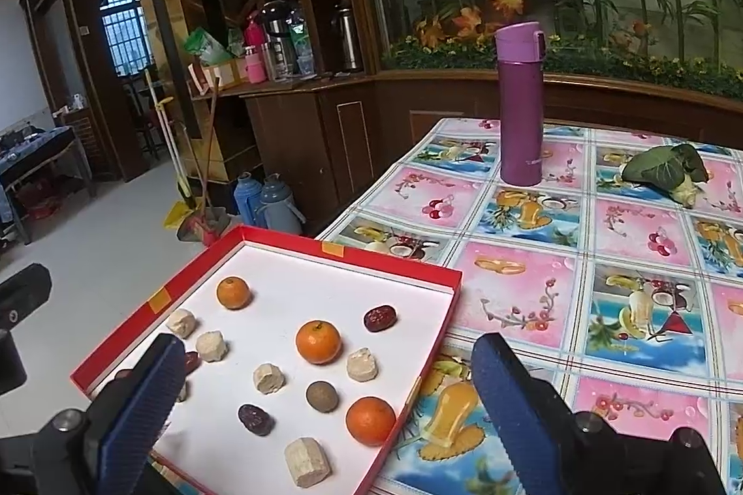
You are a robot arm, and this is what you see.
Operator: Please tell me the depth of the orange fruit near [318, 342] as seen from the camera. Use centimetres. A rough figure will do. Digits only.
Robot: 30
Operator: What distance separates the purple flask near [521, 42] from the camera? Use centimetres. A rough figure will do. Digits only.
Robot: 41
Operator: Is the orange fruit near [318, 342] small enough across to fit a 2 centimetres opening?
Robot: no
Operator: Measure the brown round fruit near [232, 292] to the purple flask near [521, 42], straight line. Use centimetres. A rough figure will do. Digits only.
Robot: 44
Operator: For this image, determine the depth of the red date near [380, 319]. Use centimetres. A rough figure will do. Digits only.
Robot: 33
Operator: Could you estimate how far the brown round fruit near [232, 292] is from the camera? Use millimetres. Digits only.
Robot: 374
